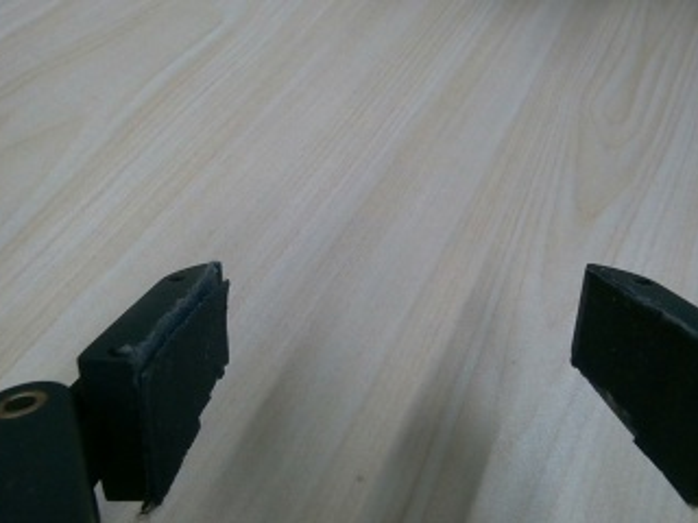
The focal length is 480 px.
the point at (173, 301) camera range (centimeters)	7.8
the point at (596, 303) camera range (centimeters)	8.5
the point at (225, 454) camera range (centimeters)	11.6
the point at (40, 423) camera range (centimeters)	5.9
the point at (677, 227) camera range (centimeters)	15.8
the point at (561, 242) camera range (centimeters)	15.2
